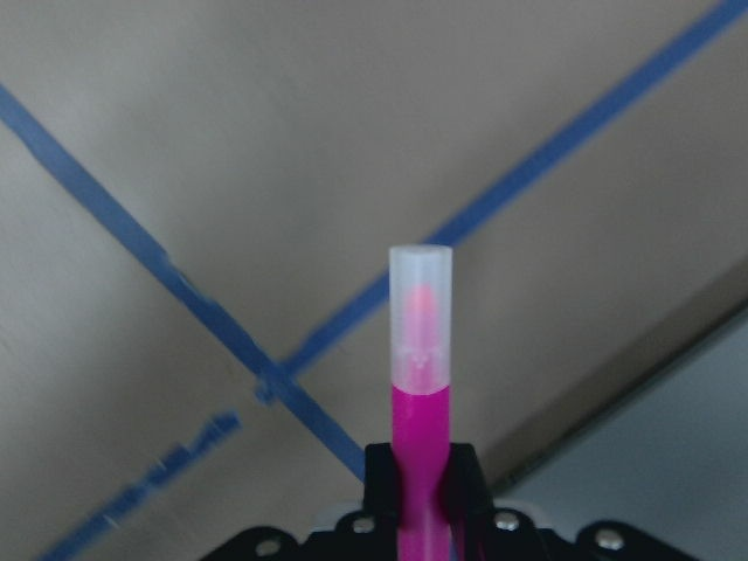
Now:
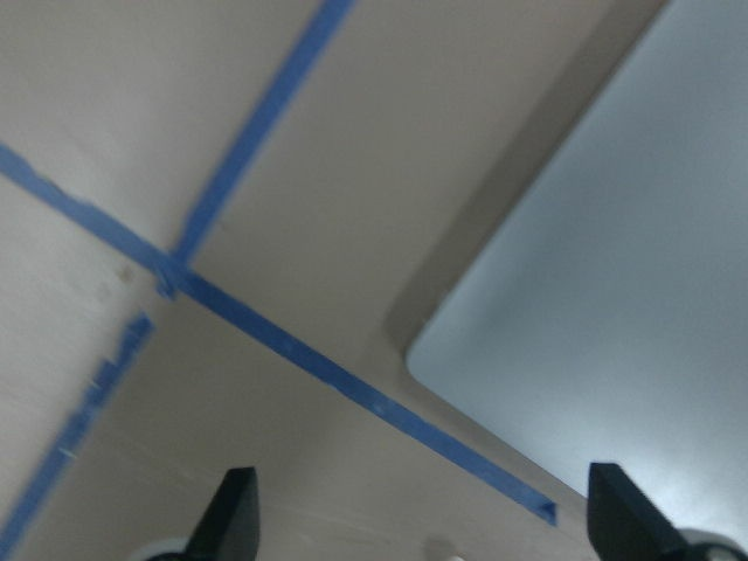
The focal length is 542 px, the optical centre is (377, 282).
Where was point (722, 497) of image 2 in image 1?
out of view
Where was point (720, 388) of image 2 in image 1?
out of view
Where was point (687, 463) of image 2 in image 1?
out of view
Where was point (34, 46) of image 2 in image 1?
out of view
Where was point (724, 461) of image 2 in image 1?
out of view
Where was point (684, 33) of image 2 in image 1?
out of view
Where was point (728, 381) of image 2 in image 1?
out of view
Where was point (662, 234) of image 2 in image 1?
out of view
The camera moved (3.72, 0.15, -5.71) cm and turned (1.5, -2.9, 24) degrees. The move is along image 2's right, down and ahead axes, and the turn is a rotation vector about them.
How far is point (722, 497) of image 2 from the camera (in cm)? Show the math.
Match in image 1: out of view, so can't triangulate
Estimated depth ≈ 30.0 cm
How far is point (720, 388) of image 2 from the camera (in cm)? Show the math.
Match in image 1: out of view, so can't triangulate
Estimated depth ≈ 28.8 cm
